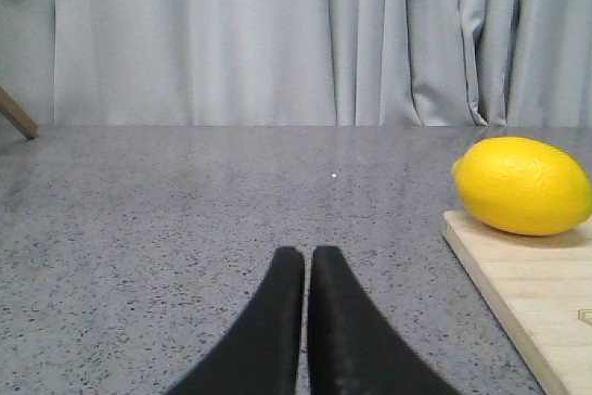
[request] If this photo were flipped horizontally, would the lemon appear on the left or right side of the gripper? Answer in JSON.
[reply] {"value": "left"}
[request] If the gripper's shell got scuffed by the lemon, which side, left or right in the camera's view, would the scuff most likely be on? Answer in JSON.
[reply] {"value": "right"}
